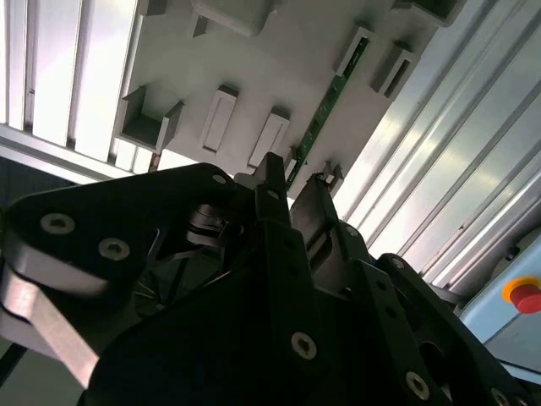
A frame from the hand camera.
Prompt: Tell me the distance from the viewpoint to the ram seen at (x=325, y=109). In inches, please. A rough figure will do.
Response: 11 inches.

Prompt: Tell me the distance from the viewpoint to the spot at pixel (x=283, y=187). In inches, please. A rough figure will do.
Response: 5 inches.

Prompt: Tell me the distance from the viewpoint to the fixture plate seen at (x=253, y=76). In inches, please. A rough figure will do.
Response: 11 inches.

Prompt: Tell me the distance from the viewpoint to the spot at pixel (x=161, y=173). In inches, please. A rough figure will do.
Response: 4 inches.

